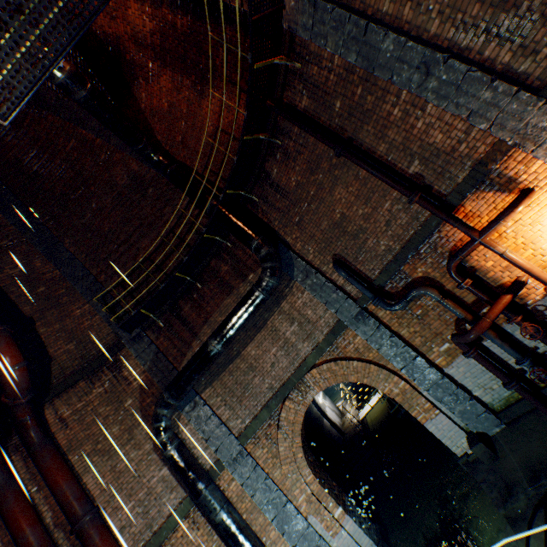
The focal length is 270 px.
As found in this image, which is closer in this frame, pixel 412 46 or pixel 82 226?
pixel 412 46

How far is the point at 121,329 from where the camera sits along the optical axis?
30.8 feet

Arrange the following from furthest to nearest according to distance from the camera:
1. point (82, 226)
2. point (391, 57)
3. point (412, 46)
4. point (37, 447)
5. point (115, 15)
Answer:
point (82, 226)
point (115, 15)
point (37, 447)
point (391, 57)
point (412, 46)

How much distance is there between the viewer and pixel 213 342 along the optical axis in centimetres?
766

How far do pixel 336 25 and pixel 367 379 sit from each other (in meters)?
8.45

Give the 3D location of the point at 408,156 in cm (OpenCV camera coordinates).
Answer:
(289, -251, 588)

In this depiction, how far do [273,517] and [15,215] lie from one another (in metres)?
12.1

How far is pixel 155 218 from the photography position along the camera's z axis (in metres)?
10.2

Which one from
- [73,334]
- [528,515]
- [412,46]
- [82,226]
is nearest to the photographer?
[412,46]

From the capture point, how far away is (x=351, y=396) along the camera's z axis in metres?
19.8

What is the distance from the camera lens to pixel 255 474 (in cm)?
774

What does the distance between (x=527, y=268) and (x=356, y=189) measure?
3.83m

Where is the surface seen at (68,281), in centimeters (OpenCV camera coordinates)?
(-722, 29, 964)

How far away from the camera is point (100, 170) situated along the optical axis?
9.77 m

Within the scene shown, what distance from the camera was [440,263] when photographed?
6484mm

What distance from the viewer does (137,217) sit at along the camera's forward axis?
1023cm

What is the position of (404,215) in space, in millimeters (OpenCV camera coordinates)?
(3135, -1379, 6535)

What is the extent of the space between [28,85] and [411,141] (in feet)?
21.0

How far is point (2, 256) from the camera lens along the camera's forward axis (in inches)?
353

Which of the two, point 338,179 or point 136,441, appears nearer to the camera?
point 338,179

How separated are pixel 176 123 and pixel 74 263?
19.7ft

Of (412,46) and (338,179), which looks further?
(338,179)

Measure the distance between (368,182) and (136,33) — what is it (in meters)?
7.68
